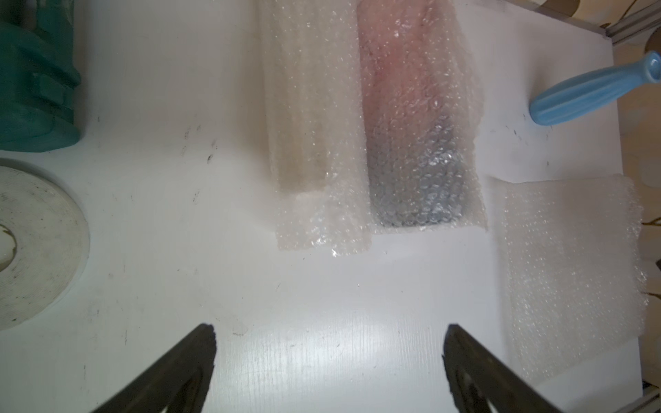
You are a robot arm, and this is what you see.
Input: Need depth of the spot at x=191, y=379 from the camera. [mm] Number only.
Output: 80
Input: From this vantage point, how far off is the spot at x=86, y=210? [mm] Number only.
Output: 204
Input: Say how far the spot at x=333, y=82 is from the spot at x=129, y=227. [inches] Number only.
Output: 8.7
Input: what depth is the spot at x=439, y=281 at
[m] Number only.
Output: 0.317
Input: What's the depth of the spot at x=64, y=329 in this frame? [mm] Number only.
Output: 196
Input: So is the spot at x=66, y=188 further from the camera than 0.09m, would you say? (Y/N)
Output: Y
